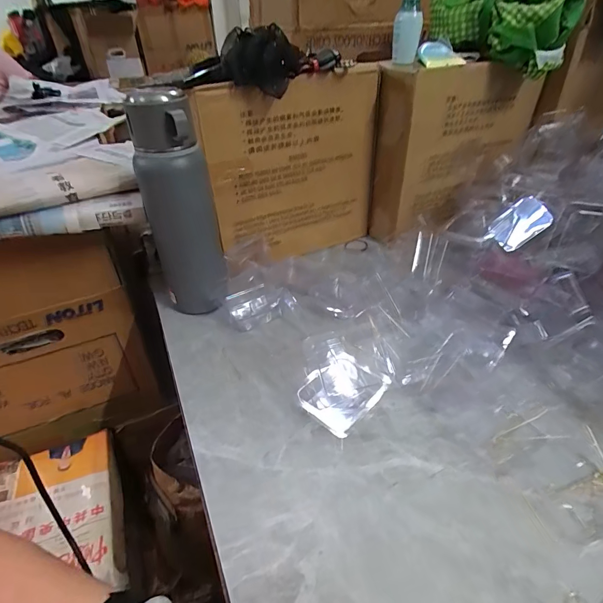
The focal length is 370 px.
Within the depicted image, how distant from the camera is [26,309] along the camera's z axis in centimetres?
57.7

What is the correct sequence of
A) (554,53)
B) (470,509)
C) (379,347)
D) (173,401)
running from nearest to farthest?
(470,509) < (379,347) < (554,53) < (173,401)

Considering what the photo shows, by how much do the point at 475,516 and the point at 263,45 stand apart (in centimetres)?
54.2

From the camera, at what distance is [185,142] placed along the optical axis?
0.408 m

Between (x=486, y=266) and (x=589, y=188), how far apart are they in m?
0.205

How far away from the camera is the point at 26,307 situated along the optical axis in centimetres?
57.5

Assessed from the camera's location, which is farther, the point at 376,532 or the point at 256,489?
the point at 256,489

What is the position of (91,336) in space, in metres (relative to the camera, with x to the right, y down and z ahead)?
(-0.366, 0.062, 0.653)

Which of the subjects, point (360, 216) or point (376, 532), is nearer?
point (376, 532)

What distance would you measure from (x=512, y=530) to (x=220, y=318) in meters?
0.403

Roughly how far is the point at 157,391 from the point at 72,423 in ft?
0.526

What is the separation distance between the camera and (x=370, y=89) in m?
0.560

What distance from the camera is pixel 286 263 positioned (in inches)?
23.76

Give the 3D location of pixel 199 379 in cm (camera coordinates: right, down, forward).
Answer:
(-12.2, 9.3, 44.7)

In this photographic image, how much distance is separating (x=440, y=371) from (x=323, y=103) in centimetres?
40.0

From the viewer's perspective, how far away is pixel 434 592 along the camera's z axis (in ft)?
0.887

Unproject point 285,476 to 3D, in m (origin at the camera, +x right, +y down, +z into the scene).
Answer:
(-0.015, 0.161, 0.344)

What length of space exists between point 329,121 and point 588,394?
18.96 inches

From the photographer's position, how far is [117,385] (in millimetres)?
787

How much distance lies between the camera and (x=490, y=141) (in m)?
0.636

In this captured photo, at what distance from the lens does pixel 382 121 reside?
1.971 ft

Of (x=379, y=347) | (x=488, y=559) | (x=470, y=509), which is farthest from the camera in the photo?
(x=379, y=347)
